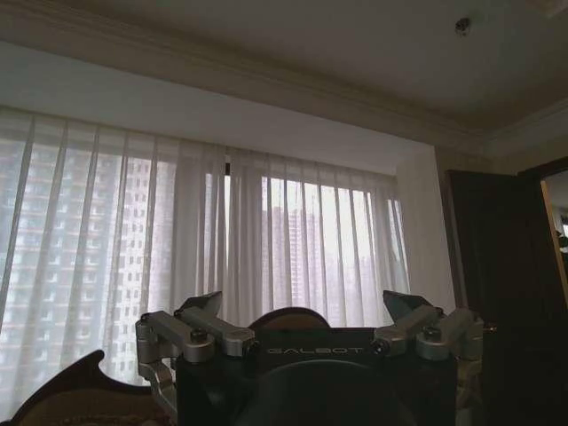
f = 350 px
Of the spot at (311,172) and the spot at (128,163), which is a longer way from the camera? Tell me briefly. -> the spot at (311,172)
Can you tell how far the spot at (350,43) is from the camera? Answer in a sentence. -> The depth is 6.1 ft.
Estimate how far from the lens the spot at (437,293) is. Tell me briefly. -> 8.1 ft, roughly.
